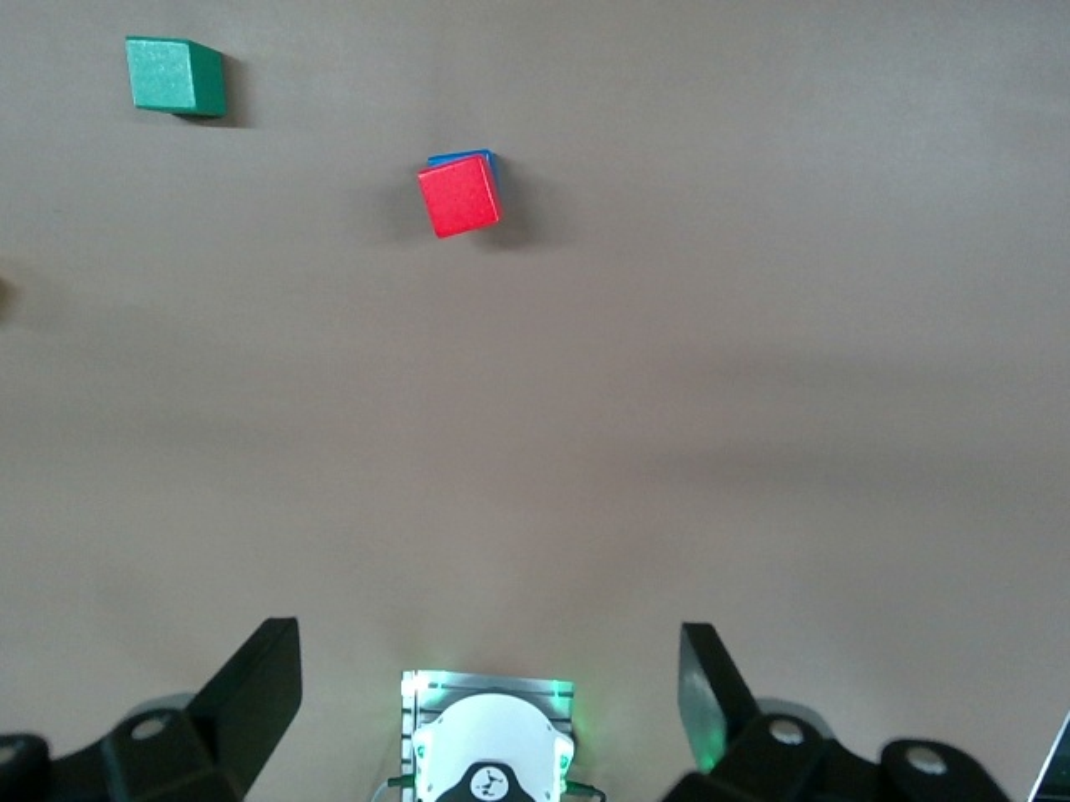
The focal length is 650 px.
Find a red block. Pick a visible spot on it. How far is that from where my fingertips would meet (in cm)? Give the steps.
Where the fingertips would meet: at (496, 639), depth: about 16.4 cm
Red block: at (458, 191), depth: about 47.0 cm
Ahead = object depth - fingertip depth = 47.0 - 16.4 = 30.6 cm
Right of the fingertips: about -4.8 cm
Down from the fingertips: about -21.4 cm
Straight-line distance = sqrt(ahead^2 + right^2 + down^2) = sqrt(30.6^2 + (-4.8)^2 + (-21.4)^2) = 37.6 cm
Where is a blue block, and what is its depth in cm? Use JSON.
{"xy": [440, 159], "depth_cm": 50.6}
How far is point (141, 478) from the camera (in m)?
0.66
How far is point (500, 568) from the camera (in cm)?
68.7
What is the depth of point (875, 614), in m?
0.70
